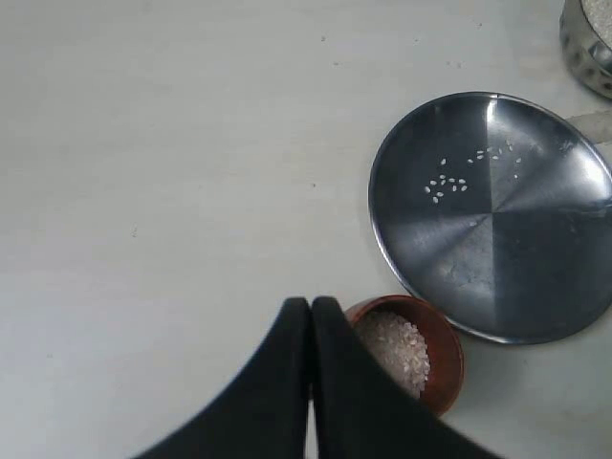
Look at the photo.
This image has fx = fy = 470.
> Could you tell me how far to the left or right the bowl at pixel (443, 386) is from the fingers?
0.079 m right.
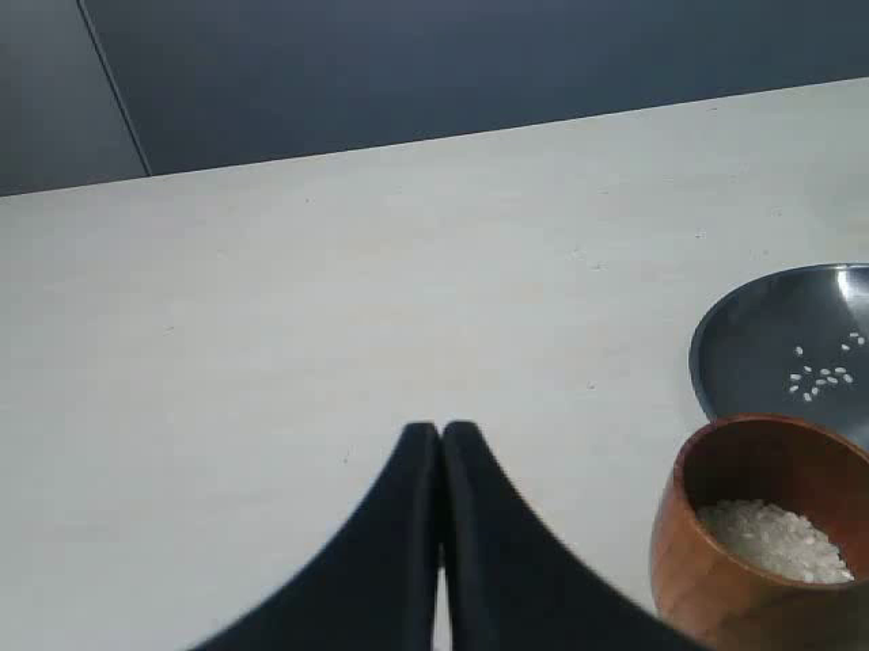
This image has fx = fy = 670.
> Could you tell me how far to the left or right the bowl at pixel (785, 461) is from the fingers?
0.126 m right.
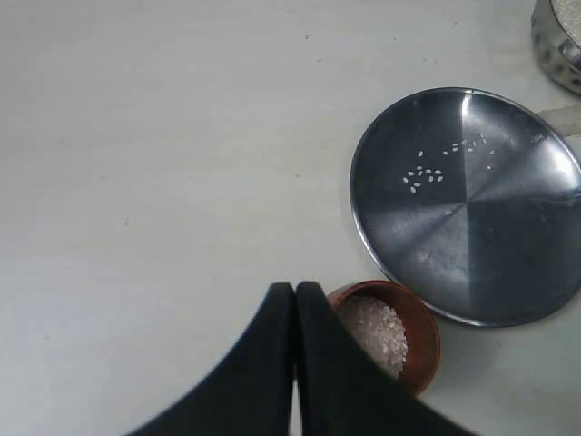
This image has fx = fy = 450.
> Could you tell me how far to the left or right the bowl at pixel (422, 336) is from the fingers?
0.082 m right.
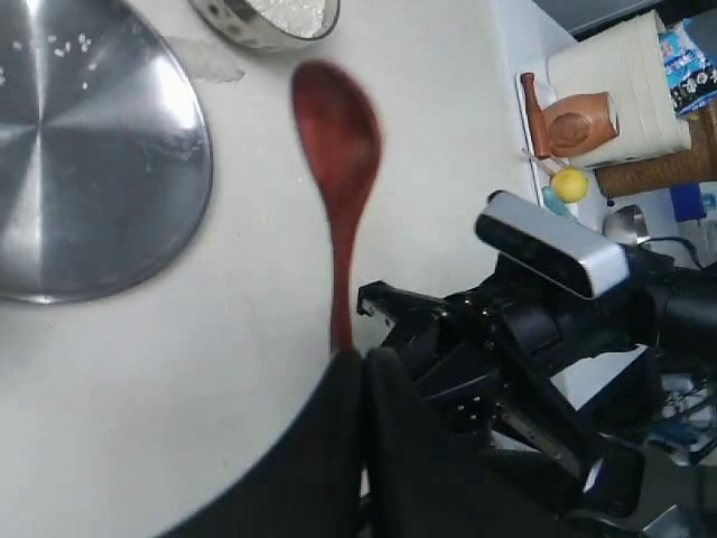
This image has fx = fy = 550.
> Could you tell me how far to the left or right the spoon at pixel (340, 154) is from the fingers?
0.018 m left.
